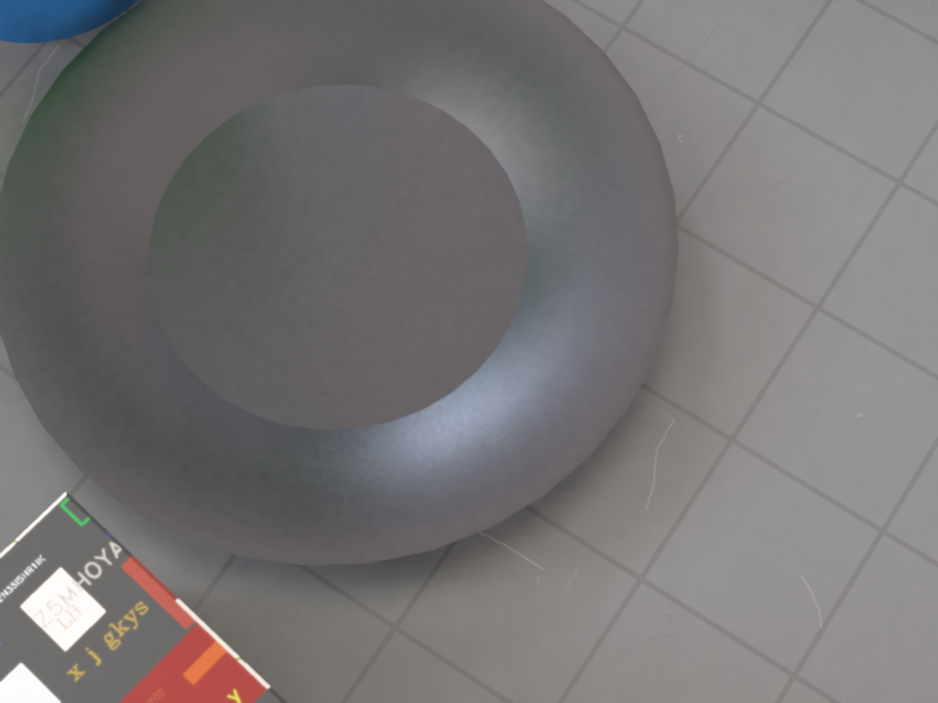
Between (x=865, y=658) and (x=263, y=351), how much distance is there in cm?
16.4

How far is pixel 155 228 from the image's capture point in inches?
19.46

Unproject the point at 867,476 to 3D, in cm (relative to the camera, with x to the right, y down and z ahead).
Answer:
(9.8, 3.1, 47.2)

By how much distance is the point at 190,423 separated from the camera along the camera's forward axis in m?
0.47

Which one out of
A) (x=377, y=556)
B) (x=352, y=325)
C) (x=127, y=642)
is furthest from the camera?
(x=352, y=325)

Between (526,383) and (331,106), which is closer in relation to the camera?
(526,383)

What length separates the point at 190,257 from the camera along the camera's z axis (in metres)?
0.49

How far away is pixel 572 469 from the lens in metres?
0.46

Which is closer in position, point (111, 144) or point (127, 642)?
point (127, 642)

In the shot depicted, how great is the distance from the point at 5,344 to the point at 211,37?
9.9 cm

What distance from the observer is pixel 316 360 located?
1.576 ft

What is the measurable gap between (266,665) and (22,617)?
3.44 inches

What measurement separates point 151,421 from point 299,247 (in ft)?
0.20

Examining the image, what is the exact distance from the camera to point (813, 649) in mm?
456

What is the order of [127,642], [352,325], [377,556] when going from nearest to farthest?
1. [127,642]
2. [377,556]
3. [352,325]

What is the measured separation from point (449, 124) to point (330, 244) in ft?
0.15

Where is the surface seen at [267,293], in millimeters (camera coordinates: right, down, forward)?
(-51, -15, 487)

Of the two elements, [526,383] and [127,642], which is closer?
[127,642]

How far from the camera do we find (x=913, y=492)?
0.47 metres

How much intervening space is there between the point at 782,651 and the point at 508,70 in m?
0.16

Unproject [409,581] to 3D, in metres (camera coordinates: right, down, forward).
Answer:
(-0.014, 0.055, 0.463)

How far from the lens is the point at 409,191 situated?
0.50m

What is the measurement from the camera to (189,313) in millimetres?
485
